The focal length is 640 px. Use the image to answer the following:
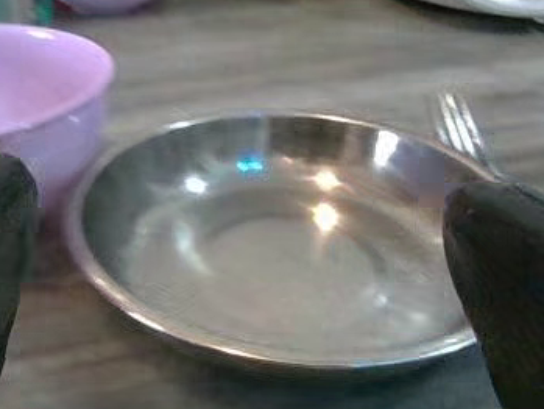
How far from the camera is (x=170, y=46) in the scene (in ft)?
1.46

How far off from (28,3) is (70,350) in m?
0.26

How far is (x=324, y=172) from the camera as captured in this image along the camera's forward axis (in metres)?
0.26

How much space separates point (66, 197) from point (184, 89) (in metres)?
0.18

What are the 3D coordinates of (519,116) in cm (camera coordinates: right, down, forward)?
(13.5, -4.9, 36.0)

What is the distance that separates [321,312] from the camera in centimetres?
20.7

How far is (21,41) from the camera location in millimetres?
258

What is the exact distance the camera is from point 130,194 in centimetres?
22.4

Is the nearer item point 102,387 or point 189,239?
point 102,387

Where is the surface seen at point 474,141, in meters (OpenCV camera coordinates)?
(0.100, -0.032, 0.325)

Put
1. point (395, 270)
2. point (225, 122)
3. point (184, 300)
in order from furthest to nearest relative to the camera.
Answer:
point (225, 122) → point (395, 270) → point (184, 300)

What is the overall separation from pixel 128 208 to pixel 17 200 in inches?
5.26

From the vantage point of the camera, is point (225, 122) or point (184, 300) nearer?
point (184, 300)

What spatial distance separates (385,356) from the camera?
0.514 ft

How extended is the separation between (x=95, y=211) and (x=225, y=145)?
70 millimetres

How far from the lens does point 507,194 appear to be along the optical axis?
93 millimetres

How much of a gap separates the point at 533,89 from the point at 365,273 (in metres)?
0.24

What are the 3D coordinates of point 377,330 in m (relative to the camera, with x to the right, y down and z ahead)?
(0.032, 0.038, 0.200)

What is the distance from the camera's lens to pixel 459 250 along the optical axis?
0.333ft

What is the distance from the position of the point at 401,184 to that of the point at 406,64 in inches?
8.11

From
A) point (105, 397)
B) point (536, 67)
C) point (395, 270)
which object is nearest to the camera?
point (105, 397)

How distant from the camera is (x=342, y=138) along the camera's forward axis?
0.866ft

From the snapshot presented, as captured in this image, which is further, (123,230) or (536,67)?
(536,67)
